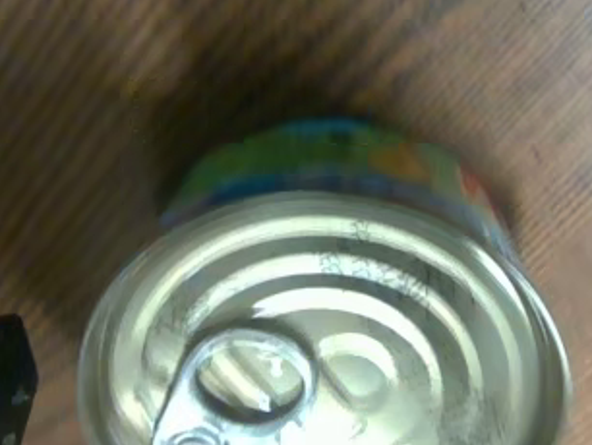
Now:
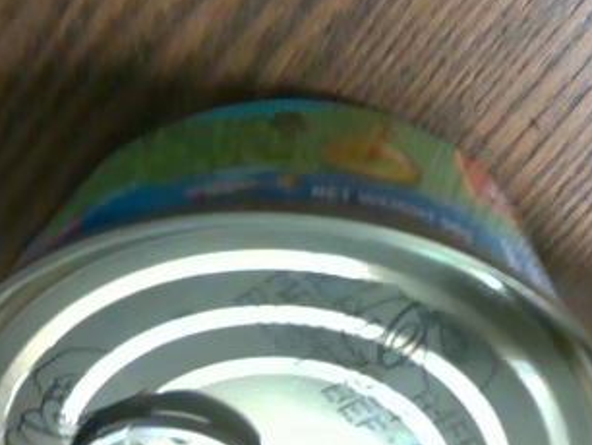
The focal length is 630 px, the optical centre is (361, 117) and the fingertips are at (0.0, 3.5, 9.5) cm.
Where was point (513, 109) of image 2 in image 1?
[519, 140]
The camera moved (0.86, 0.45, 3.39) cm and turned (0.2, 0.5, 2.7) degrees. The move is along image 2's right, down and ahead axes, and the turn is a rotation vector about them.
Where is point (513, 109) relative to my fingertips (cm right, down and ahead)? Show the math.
Same point in image 1: (519, 140)
Lens distortion: small
With the camera's turn undone = (519, 140) rotated by (-0.2, -0.5, -2.7) degrees = (514, 135)
Disparity in y = 135 - 109 = 26 px
Pixels from centre = 135 - 117 = 18 px
Depth = (focal length * move down - pixels from centre * move ahead) / disparity = (630 * 0.45 - 18 * 3.39) / 26 = (283.5 - 61.02) / 26 = 222.48 / 26 = 8.6 cm
Right of the camera = (x - centre x) * depth / focal length = (513 - 361) * 8.6 / 630 = 2.1 cm
Down from the camera = (y - centre y) * depth / focal length = (109 - 117) * 8.6 / 630 = -0.1 cm
Offset = (right, down, depth) - fingertips = (2.1, -0.1, 8.6) - (0.0, 3.5, 9.5) = (2.1, -3.6, -0.9) cm
Would the fingertips close on that exact spot? no
